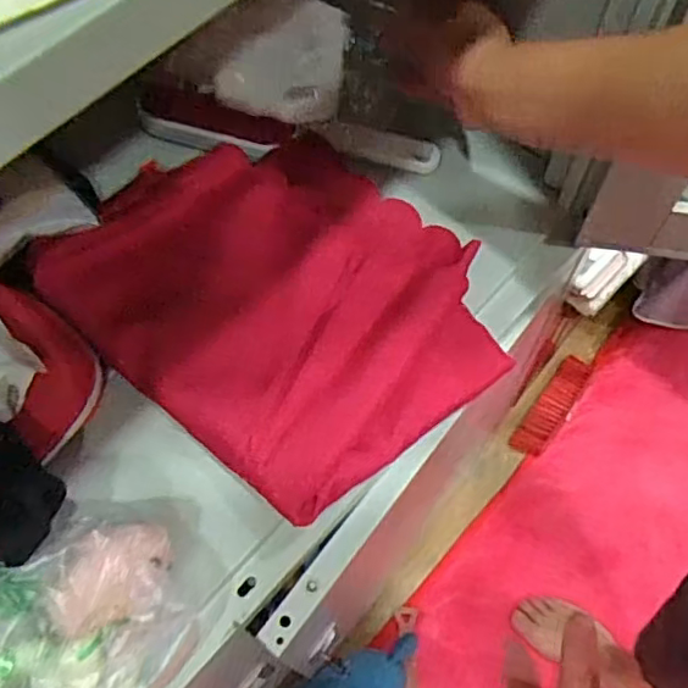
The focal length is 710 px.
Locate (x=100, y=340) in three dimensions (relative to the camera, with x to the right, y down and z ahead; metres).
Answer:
(-0.169, -0.002, 0.492)

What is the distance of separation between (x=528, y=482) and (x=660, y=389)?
1.025 ft

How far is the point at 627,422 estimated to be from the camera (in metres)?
1.273

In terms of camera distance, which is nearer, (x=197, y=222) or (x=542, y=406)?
(x=197, y=222)

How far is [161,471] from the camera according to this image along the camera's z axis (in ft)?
1.583

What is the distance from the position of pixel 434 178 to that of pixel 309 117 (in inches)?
4.48

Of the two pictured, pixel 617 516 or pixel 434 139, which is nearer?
pixel 434 139

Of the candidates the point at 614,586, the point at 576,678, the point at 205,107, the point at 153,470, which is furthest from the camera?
the point at 614,586

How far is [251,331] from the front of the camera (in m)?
0.490

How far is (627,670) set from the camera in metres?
1.024

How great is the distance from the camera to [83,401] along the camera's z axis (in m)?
0.471

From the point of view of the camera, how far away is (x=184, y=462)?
18.88 inches

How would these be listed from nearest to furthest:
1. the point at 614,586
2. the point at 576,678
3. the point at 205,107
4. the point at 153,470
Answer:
the point at 576,678, the point at 153,470, the point at 205,107, the point at 614,586

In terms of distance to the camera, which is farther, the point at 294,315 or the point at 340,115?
the point at 340,115

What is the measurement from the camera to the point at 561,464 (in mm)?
1238

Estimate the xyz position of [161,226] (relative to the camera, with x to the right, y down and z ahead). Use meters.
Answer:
(-0.134, -0.086, 0.520)

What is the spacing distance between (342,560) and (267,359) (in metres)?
0.151

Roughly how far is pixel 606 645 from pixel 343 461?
2.735ft

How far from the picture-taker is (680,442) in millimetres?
1272

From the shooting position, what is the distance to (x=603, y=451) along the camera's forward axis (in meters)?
1.254

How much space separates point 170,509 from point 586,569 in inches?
35.89

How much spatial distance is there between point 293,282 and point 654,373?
1.003m

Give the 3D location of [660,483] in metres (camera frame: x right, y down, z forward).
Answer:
(0.555, 0.245, 1.245)
